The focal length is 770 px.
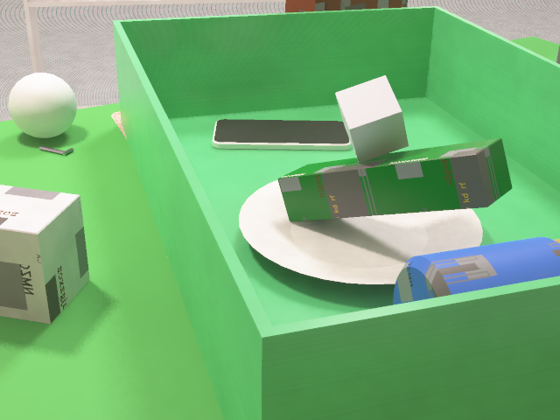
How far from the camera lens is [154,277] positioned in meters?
0.612

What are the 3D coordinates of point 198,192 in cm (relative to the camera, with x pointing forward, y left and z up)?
(47.6, 5.0, 1.1)

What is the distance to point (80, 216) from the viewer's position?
58.0cm

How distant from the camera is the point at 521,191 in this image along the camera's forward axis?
75.6 cm

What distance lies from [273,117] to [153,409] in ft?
1.677

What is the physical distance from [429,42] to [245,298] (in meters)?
0.684

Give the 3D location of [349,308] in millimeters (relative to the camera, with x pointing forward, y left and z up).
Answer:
(571, -52, -73)

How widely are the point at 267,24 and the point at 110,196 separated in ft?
0.979

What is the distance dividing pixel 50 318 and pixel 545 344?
1.113 ft

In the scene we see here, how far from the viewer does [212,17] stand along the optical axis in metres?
0.880

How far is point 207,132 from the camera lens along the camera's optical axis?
2.886 ft

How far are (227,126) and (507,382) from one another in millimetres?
534

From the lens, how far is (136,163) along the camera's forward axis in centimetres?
79.8

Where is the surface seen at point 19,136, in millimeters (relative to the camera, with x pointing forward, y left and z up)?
(867, 289, 81)

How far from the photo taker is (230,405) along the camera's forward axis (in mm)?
443

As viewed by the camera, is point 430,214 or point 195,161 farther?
point 195,161

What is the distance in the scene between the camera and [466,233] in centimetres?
64.7

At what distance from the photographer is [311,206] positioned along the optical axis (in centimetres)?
65.8

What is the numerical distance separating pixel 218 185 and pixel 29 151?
0.223m
